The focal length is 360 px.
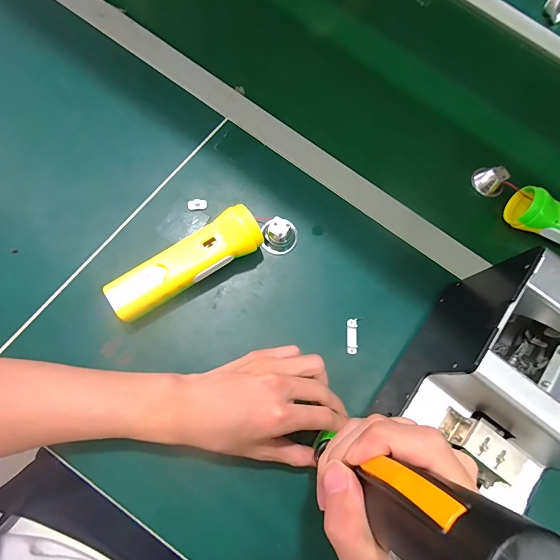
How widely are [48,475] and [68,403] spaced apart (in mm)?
219

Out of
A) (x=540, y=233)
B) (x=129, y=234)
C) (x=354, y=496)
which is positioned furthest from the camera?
(x=540, y=233)

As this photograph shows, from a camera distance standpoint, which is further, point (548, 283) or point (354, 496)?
point (548, 283)

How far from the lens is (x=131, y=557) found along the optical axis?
16.38 inches

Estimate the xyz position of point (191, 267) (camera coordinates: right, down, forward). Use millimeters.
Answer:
(-89, -13, 359)

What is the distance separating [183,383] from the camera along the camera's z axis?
323 millimetres

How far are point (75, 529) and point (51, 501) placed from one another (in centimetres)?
4.2

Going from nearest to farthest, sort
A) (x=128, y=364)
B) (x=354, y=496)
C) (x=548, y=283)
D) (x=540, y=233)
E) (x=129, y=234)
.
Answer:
(x=354, y=496) < (x=548, y=283) < (x=128, y=364) < (x=129, y=234) < (x=540, y=233)

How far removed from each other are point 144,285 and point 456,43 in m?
1.051

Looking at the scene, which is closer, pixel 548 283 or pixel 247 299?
pixel 548 283

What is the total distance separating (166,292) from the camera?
0.351 metres

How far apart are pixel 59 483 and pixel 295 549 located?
0.284 m

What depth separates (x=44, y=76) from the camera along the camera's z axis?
1.605 ft

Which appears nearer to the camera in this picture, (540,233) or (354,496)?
(354,496)

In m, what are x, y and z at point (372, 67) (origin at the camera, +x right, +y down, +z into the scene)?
(0.301, -0.689, 1.161)

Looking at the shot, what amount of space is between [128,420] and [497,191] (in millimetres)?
514

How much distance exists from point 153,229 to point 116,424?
206mm

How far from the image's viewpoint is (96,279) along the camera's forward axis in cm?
38.4

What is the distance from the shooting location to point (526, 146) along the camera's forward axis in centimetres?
97.6

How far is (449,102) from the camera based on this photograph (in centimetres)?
105.5

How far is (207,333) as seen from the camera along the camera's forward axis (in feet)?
1.239

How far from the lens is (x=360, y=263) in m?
0.416

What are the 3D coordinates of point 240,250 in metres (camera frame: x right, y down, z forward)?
(-0.041, -0.030, 0.371)
